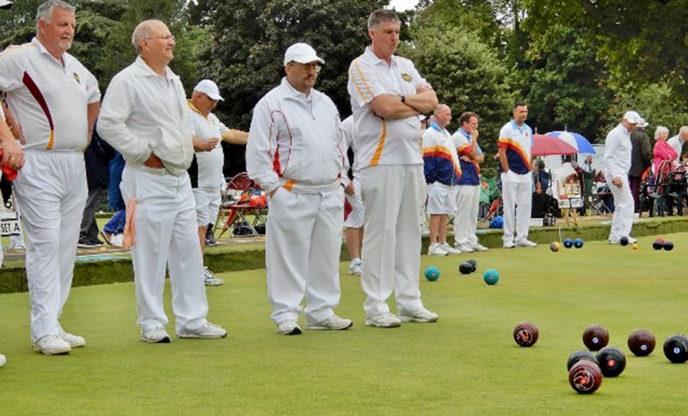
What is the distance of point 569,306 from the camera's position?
8539 mm

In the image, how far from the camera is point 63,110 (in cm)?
666

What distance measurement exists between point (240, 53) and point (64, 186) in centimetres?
3578

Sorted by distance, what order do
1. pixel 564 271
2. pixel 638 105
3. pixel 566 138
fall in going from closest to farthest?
pixel 564 271, pixel 566 138, pixel 638 105

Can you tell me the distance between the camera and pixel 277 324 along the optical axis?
24.4ft

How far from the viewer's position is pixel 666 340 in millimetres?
5840

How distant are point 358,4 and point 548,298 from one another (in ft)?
109

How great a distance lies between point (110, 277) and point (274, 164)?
13.0 ft

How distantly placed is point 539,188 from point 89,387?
13625mm

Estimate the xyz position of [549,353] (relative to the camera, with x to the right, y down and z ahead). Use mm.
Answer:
(1004, 710, 6156)

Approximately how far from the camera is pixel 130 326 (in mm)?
7793

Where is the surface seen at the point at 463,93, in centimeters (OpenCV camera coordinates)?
(425, -410, 4506)

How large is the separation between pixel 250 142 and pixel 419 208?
4.00ft

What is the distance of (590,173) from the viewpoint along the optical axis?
2678cm

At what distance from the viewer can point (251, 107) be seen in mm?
42031

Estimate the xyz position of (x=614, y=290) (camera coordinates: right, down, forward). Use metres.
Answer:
(2.09, 0.63, 9.77)

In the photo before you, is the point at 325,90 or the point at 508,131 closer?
the point at 508,131

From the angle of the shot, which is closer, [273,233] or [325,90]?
[273,233]

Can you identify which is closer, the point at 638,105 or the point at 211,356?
the point at 211,356

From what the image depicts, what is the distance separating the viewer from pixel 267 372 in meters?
5.69

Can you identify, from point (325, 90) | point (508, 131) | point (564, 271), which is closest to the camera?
point (564, 271)

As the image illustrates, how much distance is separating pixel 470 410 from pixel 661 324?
10.2 ft

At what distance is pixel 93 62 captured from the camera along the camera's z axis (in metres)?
51.5
